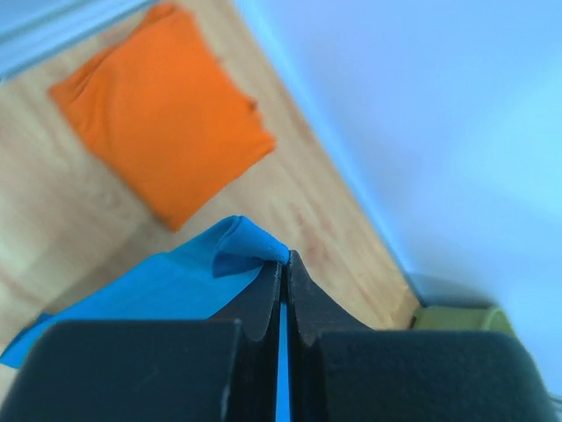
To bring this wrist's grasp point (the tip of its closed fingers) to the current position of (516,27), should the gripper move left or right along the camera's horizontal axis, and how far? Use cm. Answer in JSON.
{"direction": "right", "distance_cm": 25.6}

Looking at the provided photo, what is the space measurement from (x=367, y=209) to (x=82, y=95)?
52.5cm

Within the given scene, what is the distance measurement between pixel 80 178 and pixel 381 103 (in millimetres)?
429

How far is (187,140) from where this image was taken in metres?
0.42

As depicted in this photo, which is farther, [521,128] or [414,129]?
[414,129]

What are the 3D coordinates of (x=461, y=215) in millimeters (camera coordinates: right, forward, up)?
(309, 603, -4)

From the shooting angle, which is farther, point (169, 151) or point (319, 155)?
point (319, 155)

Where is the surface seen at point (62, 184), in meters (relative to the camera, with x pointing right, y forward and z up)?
(-0.239, 0.361, 0.031)

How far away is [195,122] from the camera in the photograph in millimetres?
432

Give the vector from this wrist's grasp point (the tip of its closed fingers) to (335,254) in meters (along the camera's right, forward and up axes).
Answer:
(0.091, 0.486, -0.055)

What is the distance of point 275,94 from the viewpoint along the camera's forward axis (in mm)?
558

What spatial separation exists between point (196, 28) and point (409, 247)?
57.8 centimetres

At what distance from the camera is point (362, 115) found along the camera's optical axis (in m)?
0.57

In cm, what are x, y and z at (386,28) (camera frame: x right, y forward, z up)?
(13.3, 45.2, 24.6)

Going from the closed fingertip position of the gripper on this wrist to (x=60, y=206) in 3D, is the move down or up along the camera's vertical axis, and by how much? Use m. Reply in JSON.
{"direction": "up", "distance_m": 0.028}

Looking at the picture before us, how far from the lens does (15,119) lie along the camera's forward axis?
0.34 m

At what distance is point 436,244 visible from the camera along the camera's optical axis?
27.12 inches

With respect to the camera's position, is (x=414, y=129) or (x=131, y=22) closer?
(x=131, y=22)

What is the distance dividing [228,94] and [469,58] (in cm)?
31.2

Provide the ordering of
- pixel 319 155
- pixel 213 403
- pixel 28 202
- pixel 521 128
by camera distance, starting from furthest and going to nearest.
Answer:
pixel 319 155 → pixel 521 128 → pixel 28 202 → pixel 213 403

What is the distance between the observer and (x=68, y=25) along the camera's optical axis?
386 millimetres

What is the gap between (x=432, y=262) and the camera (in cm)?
73.6

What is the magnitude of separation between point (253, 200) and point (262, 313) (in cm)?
44.3

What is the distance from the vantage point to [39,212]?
0.35 m

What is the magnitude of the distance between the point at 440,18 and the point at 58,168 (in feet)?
1.54

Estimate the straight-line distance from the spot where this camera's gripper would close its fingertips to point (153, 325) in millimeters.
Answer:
117

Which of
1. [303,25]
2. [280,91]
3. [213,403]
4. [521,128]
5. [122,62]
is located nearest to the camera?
[213,403]
